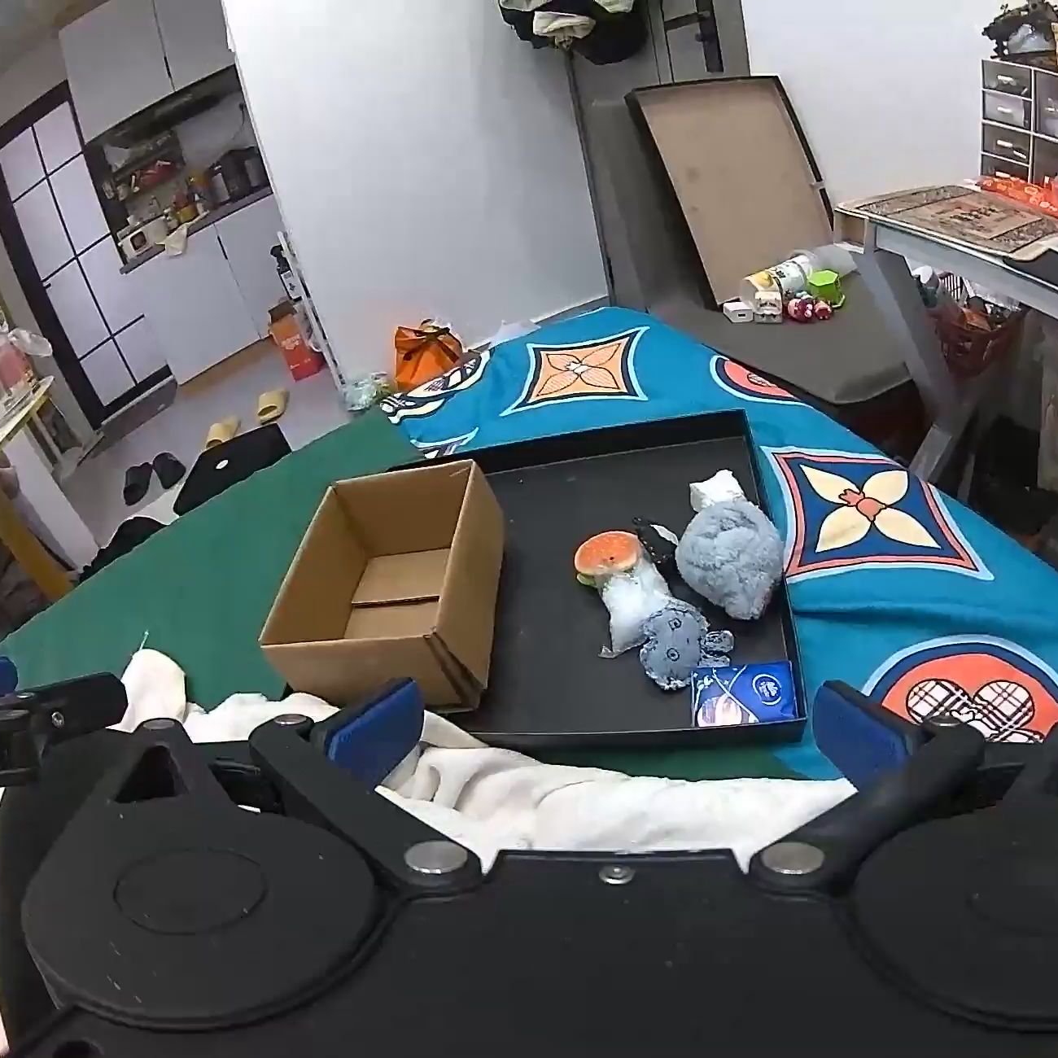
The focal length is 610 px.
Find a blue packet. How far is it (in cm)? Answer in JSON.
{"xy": [727, 696], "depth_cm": 40.2}
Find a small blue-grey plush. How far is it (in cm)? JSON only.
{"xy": [727, 553], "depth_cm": 43.8}
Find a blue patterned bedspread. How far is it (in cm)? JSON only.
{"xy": [917, 604], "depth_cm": 43.5}
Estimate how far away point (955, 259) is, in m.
0.427
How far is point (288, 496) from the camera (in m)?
0.733
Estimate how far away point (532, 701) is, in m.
0.450
